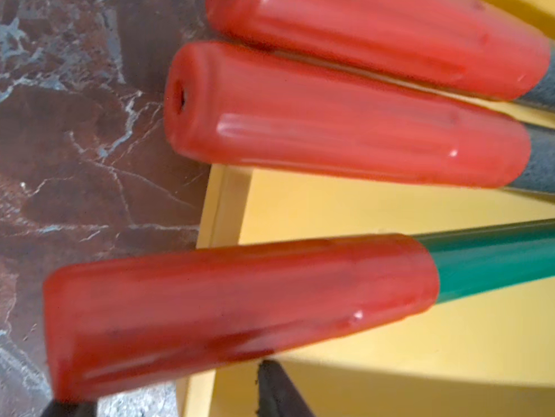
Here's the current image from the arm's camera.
- Who's closer to the camera, the surface at x=544, y=266 or the surface at x=330, y=140?
= surface at x=330, y=140
- whether the surface at x=486, y=115 is farther from the viewer than the surface at x=223, y=89
True or false?
= true
- What's the front-to-back distance from the surface at x=434, y=123 to the surface at x=64, y=161, relative to the camera in centimeters? Leave out the unit.
= 3.6
- The surface at x=544, y=266 from the surface at x=434, y=123, distance in centimeters? Leave out the unit.
= 7.1
- the camera and the surface at x=22, y=361 more than 9.7 cm apart? True or false?
= true
